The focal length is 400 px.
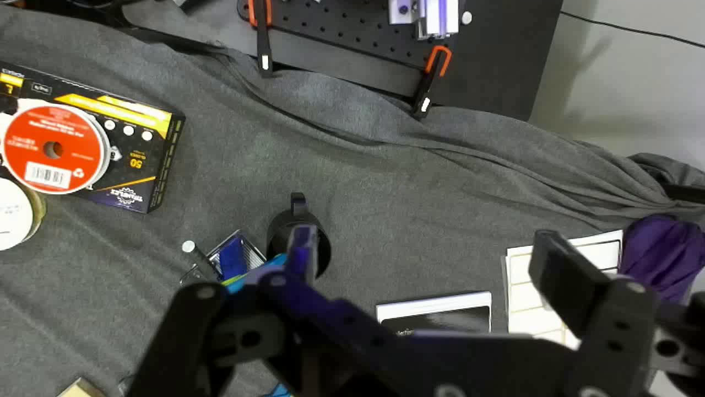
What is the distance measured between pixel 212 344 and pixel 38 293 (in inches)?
23.98

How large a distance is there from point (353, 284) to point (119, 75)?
0.439 meters

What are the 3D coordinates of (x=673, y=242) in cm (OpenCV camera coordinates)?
(56.0, 7.3, 70.7)

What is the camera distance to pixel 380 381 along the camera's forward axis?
7.4 centimetres

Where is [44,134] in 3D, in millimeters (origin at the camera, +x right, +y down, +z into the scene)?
(-336, -73, 441)

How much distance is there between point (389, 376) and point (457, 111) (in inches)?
23.06

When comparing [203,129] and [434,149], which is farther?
[434,149]

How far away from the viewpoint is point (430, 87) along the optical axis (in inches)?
23.00

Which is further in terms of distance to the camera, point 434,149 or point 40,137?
point 434,149

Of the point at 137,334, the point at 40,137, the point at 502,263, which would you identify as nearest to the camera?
the point at 40,137

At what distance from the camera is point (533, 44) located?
0.619 meters

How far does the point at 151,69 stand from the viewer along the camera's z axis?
524 mm

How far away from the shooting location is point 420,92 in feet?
1.929

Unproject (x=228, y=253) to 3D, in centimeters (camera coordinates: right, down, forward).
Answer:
(-16.9, 7.2, 55.2)

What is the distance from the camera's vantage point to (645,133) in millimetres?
747

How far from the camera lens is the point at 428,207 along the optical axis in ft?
2.106

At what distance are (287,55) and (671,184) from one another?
0.679 m

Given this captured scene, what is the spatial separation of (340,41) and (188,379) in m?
0.545

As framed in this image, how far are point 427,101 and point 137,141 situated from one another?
38.6cm

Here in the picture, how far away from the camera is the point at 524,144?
25.27 inches

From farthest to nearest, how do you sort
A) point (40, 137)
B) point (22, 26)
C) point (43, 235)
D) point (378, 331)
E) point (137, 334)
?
1. point (137, 334)
2. point (43, 235)
3. point (22, 26)
4. point (40, 137)
5. point (378, 331)

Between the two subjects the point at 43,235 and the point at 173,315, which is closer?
the point at 173,315

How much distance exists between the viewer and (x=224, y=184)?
57.2 centimetres
